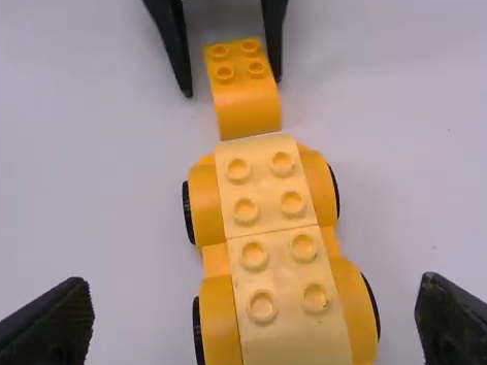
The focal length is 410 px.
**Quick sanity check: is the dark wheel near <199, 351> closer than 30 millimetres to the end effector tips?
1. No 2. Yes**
1.

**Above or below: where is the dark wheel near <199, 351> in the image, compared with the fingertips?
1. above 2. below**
2.

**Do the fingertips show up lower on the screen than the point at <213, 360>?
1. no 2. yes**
1.

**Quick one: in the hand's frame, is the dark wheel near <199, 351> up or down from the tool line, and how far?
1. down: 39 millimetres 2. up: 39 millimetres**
1.

